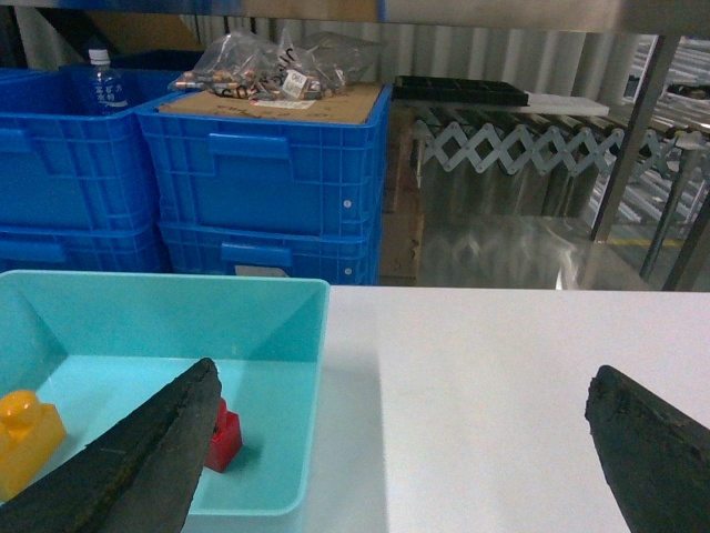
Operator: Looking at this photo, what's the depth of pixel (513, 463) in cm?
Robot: 38.4
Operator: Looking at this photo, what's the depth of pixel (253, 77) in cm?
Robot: 76.1
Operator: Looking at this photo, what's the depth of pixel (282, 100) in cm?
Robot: 75.8
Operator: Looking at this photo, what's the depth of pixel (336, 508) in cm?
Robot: 34.1
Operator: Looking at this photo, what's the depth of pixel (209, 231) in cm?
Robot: 65.1
